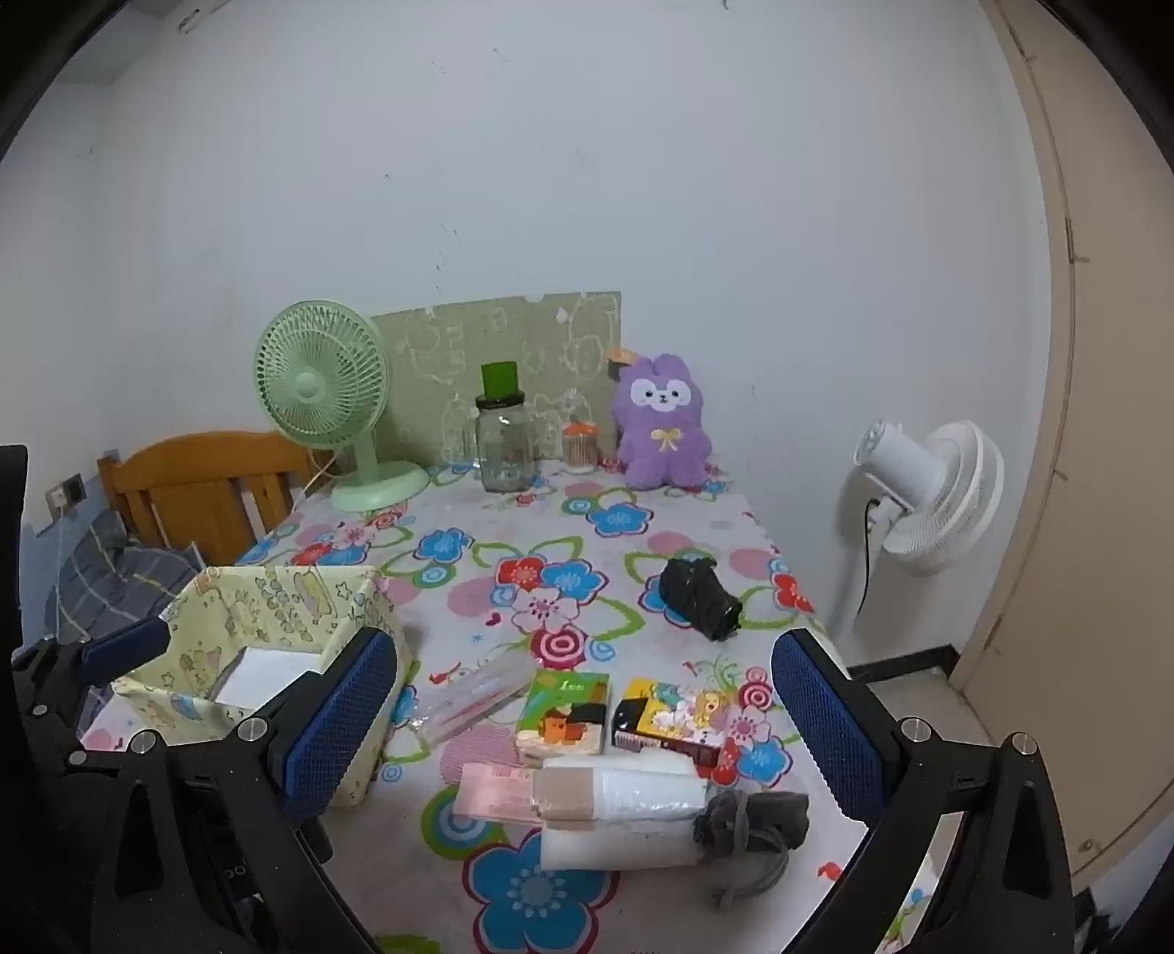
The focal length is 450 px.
<question>If a pointer moved straight across the picture from right to left, would it pass the white floor fan at x=932, y=500 before the orange tissue pack at x=563, y=712?</question>
<answer>yes</answer>
<question>If this photo were rotated a quarter turn clockwise, would the green desk fan at x=323, y=397 end up above or below the purple plush rabbit?</question>
<answer>above</answer>
<question>Suppose the white plastic-wrapped roll slid a tiny bit left within the picture. Would its on-screen distance from the white floor fan at x=932, y=500 grow?</question>
<answer>yes</answer>
<question>Suppose the green desk fan at x=323, y=397 gets packed so it sits right over the orange tissue pack at x=563, y=712. In the photo, does the green desk fan at x=323, y=397 move right or left?</question>
<answer>right</answer>
<question>Sorting objects by depth in ascending order, with depth measured from the camera, which comes first, the green desk fan at x=323, y=397 or the white plastic-wrapped roll?</question>
<answer>the white plastic-wrapped roll</answer>
<question>Under the convention that brightness falls off with distance from the lens in a depth image, which object shows up more brightly, the green desk fan at x=323, y=397 or the orange tissue pack at x=563, y=712?</question>
<answer>the orange tissue pack</answer>
